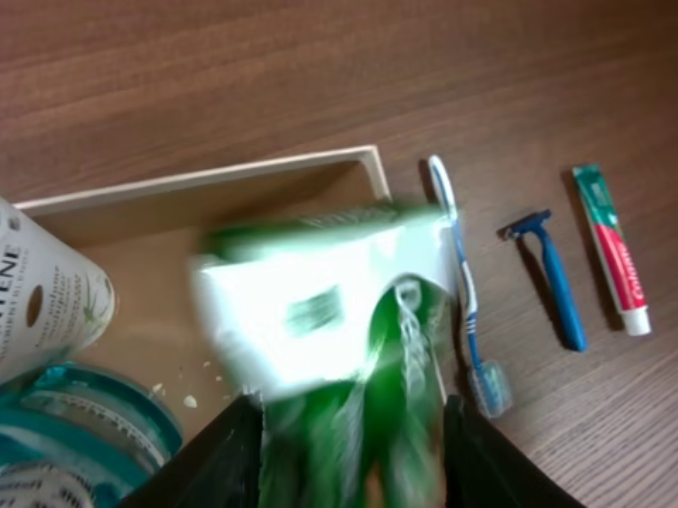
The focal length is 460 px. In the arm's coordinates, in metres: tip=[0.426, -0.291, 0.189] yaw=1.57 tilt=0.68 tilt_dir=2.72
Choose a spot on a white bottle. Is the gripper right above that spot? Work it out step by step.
White bottle: at (7, 297)
Going straight down, the gripper lands at: (251, 355)
Gap right in the picture ≈ -0.081 m
Gap up in the picture ≈ 0.025 m
Picture right, in the arm's axes = (cos(yaw), sin(yaw)) = (cos(1.57), sin(1.57)) = (0.001, 1.000)
Picture up, in the arm's axes = (-sin(yaw), cos(yaw)) = (-1.000, 0.001)
Move = gap right · picture right + gap up · picture up = -0.081 · (0.001, 1.000) + 0.025 · (-1.000, 0.001) = (-0.025, -0.081) m
Target = tip + move = (0.426, -0.291) + (-0.025, -0.081) = (0.401, -0.372) m
Distance to move = √((-0.025)² + (-0.081)²) = 0.085 m
Lined up (within 0.02 m)? 0.085 ≥ 0.02, so no
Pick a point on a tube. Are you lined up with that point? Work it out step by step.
Tube: at (626, 288)
Going straight down, the gripper lands at: (251, 355)
Gap right in the picture ≈ 0.289 m
Gap up in the picture ≈ 0.050 m
Picture right, in the arm's axes = (cos(yaw), sin(yaw)) = (cos(1.57), sin(1.57)) = (0.001, 1.000)
Picture up, in the arm's axes = (-sin(yaw), cos(yaw)) = (-1.000, 0.001)
Move = gap right · picture right + gap up · picture up = 0.289 · (0.001, 1.000) + 0.050 · (-1.000, 0.001) = (-0.050, 0.289) m
Target = tip + move = (0.426, -0.291) + (-0.050, 0.289) = (0.376, -0.002) m
Distance to move = √((-0.050)² + 0.289²) = 0.293 m
Lined up (within 0.02 m)? 0.293 ≥ 0.02, so no
